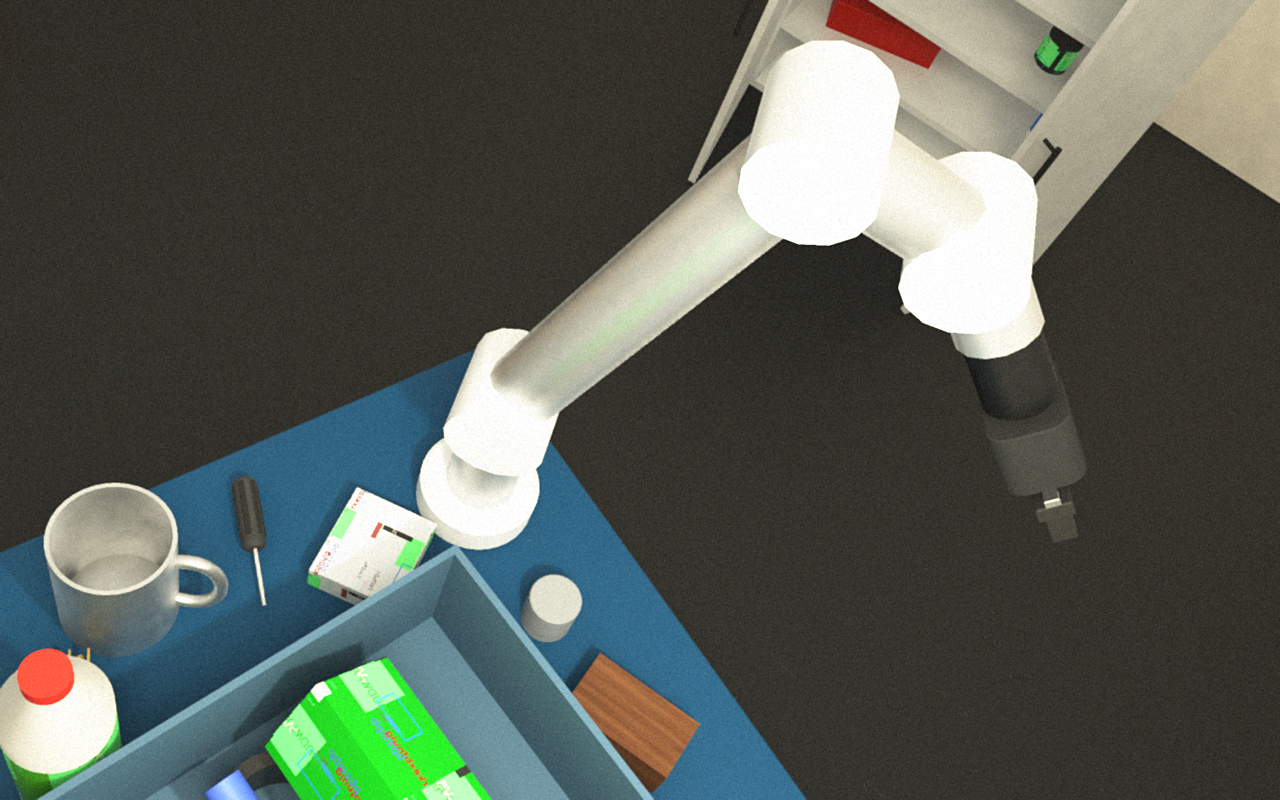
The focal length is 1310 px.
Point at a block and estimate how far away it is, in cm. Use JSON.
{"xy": [635, 721], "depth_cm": 101.8}
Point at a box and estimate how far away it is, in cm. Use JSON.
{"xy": [370, 548], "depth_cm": 105.1}
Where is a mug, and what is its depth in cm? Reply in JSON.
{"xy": [118, 557], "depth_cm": 101.5}
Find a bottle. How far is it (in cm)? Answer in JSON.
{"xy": [55, 721], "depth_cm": 78.4}
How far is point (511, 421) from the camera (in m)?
0.951
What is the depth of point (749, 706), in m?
1.947
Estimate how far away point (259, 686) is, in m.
0.902
